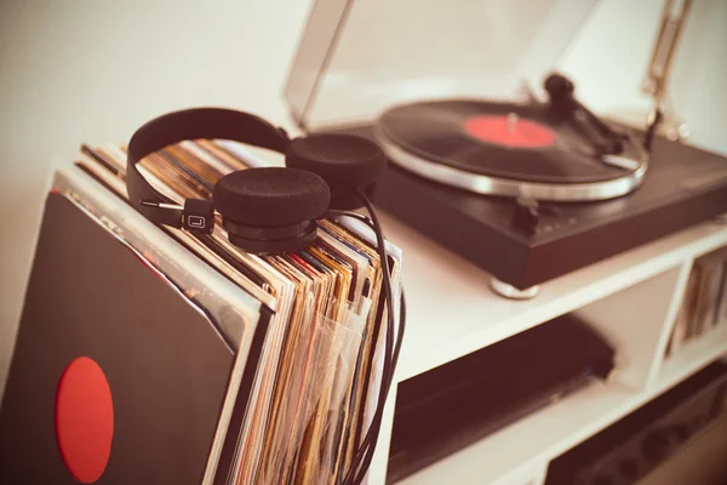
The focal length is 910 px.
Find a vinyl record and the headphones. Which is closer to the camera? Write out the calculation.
Vinyl record: pixel (502, 149), depth ≈ 90.3 cm
Headphones: pixel (257, 190), depth ≈ 63.2 cm
Depths: 63.2 < 90.3
Closer to the camera: headphones
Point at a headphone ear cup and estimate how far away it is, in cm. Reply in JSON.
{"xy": [270, 207], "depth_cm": 62.4}
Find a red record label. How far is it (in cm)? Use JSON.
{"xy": [509, 131], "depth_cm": 96.0}
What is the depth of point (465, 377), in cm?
91.7
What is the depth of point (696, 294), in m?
1.089
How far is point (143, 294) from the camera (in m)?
0.697
